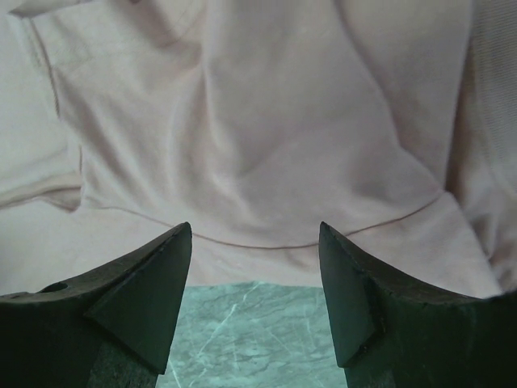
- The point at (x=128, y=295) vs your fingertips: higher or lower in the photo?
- lower
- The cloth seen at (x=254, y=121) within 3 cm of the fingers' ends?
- no
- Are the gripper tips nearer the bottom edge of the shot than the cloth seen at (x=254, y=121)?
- yes
